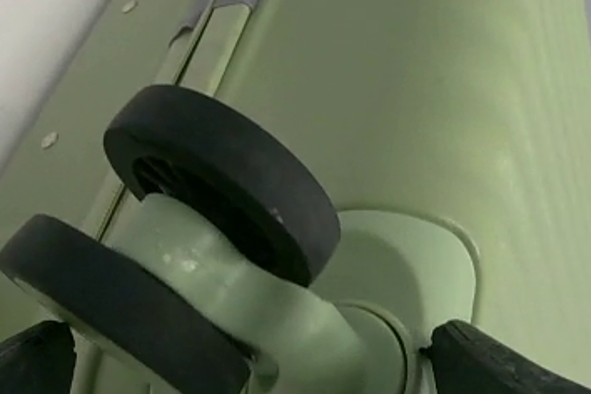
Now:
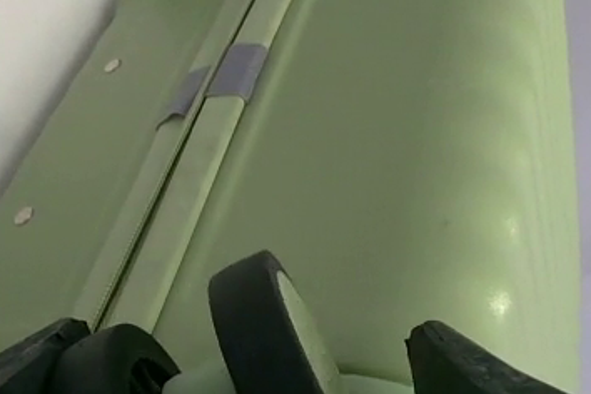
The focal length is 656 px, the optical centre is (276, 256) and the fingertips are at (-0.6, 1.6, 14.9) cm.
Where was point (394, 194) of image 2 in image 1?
[392, 64]
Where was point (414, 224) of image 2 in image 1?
[412, 86]
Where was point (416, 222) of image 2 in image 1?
[413, 84]
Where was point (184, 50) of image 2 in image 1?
out of view
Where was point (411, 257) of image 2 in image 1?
[409, 114]
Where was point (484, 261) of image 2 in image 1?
[482, 113]
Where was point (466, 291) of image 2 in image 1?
[465, 140]
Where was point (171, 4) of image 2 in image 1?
out of view
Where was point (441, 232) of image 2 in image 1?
[437, 89]
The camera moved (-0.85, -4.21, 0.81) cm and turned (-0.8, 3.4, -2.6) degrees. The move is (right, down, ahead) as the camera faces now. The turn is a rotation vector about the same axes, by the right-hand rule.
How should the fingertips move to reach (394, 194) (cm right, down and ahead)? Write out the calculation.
In image 1: (392, 64)
Lens distortion: small
With the camera's turn undone = (392, 64) rotated by (0.8, -3.4, 2.6) degrees = (361, 60)
Shift in y = 60 - 194 = -134 px
Pixels from centre = 60 - 256 = -196 px
Depth = (focal length * move down - pixels from centre * move ahead) / shift = (656 * (-4.21) - (-196) * 0.81) / (-134) = (-2761.76 - (-158.76)) / (-134) = -2603 / (-134) = 19.4 cm
Right of the camera = (x - centre x) * depth / focal length = (394 - 276) * 19.4 / 656 = 3.5 cm
Down from the camera = (y - centre y) * depth / focal length = (194 - 256) * 19.4 / 656 = -1.8 cm
Offset = (right, down, depth) - fingertips = (3.5, -1.8, 19.4) - (-0.6, 1.6, 14.9) = (4.1, -3.4, 4.5) cm
Would closing now pinch that exact spot? no
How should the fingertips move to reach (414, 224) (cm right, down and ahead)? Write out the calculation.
In image 1: (412, 86)
Lens distortion: small
With the camera's turn undone = (412, 86) rotated by (0.8, -3.4, 2.6) degrees = (380, 84)
Shift in y = 84 - 224 = -140 px
Pixels from centre = 84 - 256 = -172 px
Depth = (focal length * move down - pixels from centre * move ahead) / shift = (656 * (-4.21) - (-172) * 0.81) / (-140) = (-2761.76 - (-139.32)) / (-140) = -2622.44 / (-140) = 18.7 cm
Right of the camera = (x - centre x) * depth / focal length = (414 - 276) * 18.7 / 656 = 3.9 cm
Down from the camera = (y - centre y) * depth / focal length = (224 - 256) * 18.7 / 656 = -0.9 cm
Offset = (right, down, depth) - fingertips = (3.9, -0.9, 18.7) - (-0.6, 1.6, 14.9) = (4.5, -2.5, 3.8) cm
Would closing now pinch that exact spot? no
